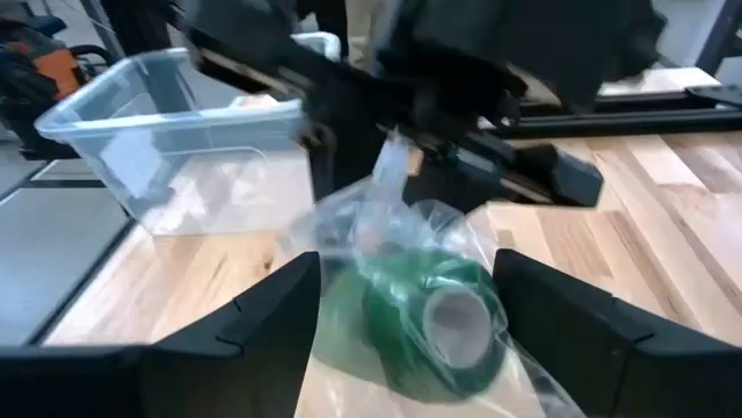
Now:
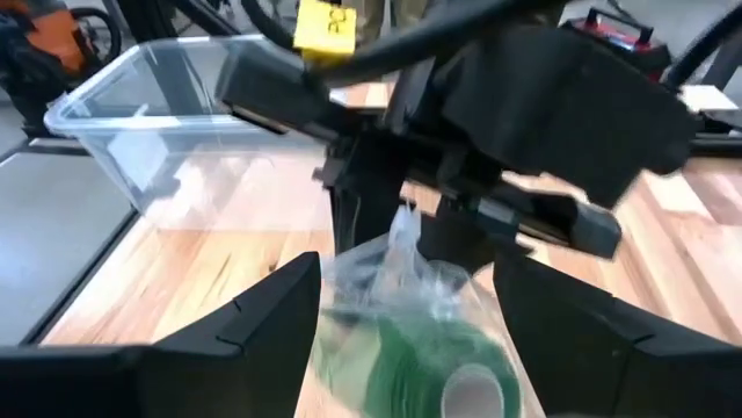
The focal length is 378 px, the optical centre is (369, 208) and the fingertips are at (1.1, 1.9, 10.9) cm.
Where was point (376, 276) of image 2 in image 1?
[360, 213]
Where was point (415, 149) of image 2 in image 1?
[389, 91]
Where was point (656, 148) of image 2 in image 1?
[621, 39]
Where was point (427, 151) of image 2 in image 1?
[400, 93]
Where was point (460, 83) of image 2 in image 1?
[427, 4]
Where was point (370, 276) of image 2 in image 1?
[354, 213]
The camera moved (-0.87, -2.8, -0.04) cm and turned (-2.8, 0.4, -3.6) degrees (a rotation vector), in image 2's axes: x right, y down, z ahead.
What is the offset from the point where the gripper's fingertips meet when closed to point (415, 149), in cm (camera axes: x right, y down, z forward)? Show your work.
Same point in image 1: (389, 91)
Lens distortion: small
With the camera's turn undone = (389, 91) rotated by (2.8, -0.4, 3.6) degrees = (395, 72)
Parallax in y = 72 − 149 = -77 px
Pixels from centre = 72 − 208 = -136 px
Depth = (focal length × move down − pixels from centre × move ahead) ÷ parallax = (378 × (-2.8) − (-136) × (-0.04)) ÷ (-77) = (-1058.4 − 5.44) ÷ (-77) = -1063.84 ÷ (-77) = 13.8 cm
Right of the camera = (x − centre x) × depth ÷ focal length = (415 − 369) × 13.8 ÷ 378 = 1.7 cm
Down from the camera = (y − centre y) × depth ÷ focal length = (149 − 208) × 13.8 ÷ 378 = -2.2 cm
Offset = (right, down, depth) − fingertips = (1.7, -2.2, 13.8) − (1.1, 1.9, 10.9) = (0.6, -4.1, 2.9) cm
Is that point where the fingertips would close? no
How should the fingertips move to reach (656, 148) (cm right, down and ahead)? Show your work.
Same point in image 1: (621, 39)
Lens distortion: small
With the camera's turn undone = (621, 39) rotated by (2.8, -0.4, 3.6) degrees = (634, 34)
Parallax in y = 34 − 148 = -114 px
Pixels from centre = 34 − 208 = -174 px
Depth = (focal length × move down − pixels from centre × move ahead) ÷ parallax = (378 × (-2.8) − (-174) × (-0.04)) ÷ (-114) = (-1058.4 − 6.96) ÷ (-114) = -1065.36 ÷ (-114) = 9.3 cm
Right of the camera = (x − centre x) × depth ÷ focal length = (656 − 369) × 9.3 ÷ 378 = 7.1 cm
Down from the camera = (y − centre y) × depth ÷ focal length = (148 − 208) × 9.3 ÷ 378 = -1.5 cm
Offset = (right, down, depth) − fingertips = (7.1, -1.5, 9.3) − (1.1, 1.9, 10.9) = (6.0, -3.4, -1.6) cm
Is that point where the fingertips would close? no
